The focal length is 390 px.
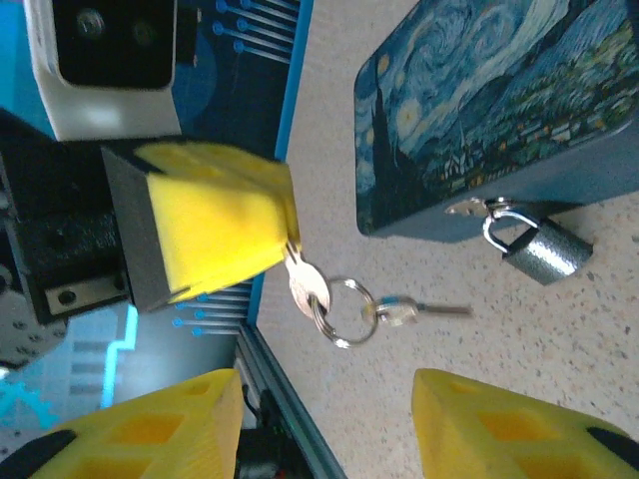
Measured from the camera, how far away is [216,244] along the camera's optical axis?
0.108 meters

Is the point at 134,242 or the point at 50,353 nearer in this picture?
the point at 134,242

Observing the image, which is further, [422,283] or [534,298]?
[422,283]

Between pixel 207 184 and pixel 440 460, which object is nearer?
pixel 440 460

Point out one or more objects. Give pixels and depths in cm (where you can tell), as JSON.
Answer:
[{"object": "ring", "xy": [344, 311]}, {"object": "spare key", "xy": [414, 312]}, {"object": "box", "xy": [499, 100], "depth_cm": 16.7}, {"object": "padlock", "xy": [544, 251], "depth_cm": 19.6}]

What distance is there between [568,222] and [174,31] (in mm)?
213

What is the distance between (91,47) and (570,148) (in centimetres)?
17.3

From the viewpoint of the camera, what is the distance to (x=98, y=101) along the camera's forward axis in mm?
150

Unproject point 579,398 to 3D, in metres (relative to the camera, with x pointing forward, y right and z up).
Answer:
(0.195, 0.130, -0.078)

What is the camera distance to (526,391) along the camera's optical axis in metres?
0.221

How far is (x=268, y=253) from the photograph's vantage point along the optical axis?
108 millimetres

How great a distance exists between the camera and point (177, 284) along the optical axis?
0.362 ft

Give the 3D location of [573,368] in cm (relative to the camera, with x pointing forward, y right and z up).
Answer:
(19.9, 13.0, -6.4)

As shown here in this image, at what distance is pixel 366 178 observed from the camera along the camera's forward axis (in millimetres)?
261

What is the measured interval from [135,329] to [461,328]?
0.647 metres

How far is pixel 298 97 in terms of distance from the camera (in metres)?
0.638

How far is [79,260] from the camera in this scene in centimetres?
14.4

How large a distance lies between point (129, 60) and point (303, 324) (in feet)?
1.366
